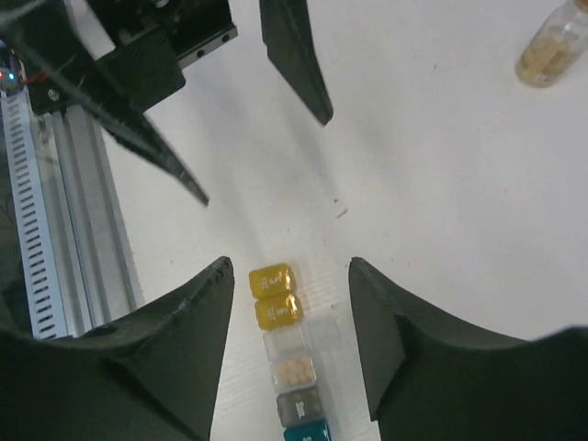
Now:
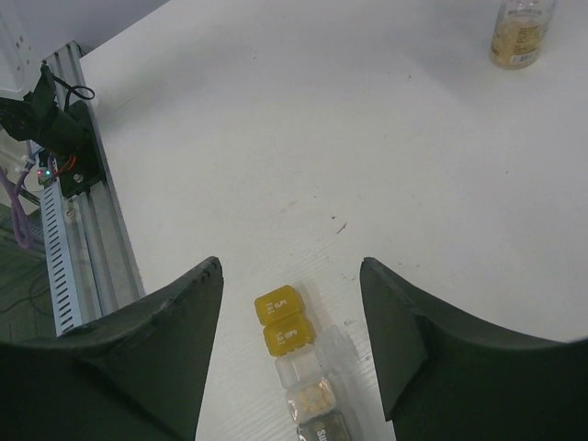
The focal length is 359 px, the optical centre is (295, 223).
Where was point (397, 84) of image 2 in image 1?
[421, 73]
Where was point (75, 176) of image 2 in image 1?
[50, 92]
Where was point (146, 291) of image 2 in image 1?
[131, 243]
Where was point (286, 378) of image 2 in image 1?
[269, 348]
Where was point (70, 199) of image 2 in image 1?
[41, 118]
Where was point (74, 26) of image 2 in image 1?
out of view
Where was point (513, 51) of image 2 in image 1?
[541, 70]
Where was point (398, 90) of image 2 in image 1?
[421, 80]
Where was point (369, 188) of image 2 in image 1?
[375, 178]
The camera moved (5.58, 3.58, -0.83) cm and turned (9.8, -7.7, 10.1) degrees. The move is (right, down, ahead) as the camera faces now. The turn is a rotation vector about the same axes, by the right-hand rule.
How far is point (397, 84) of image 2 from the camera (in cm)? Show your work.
Same point in image 1: (421, 73)
Lens distortion: small
Corrected for the turn = (421, 73) rotated by (-9.8, 7.7, -10.1) degrees = (445, 112)
Shift in x = 445 − 397 = 48 px
Pixels from centre = 445 − 295 = 150 px
Depth = (focal length × move right − pixels from centre × move ahead) ÷ shift = (359 × 5.58 − 150 × (-0.83)) ÷ 48 = (2003.22 − (-124.5)) ÷ 48 = 2127.72 ÷ 48 = 44.3 cm
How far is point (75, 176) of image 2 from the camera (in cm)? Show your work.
Same point in image 1: (50, 92)
Lens distortion: small
Corrected for the turn = (50, 92) rotated by (-9.8, 7.7, -10.1) degrees = (110, 200)
Shift in x = 110 − 75 = 35 px
Pixels from centre = 110 − 295 = -185 px
Depth = (focal length × move right − pixels from centre × move ahead) ÷ shift = (359 × 5.58 − (-185) × (-0.83)) ÷ 35 = (2003.22 − 153.55) ÷ 35 = 1849.67 ÷ 35 = 52.8 cm
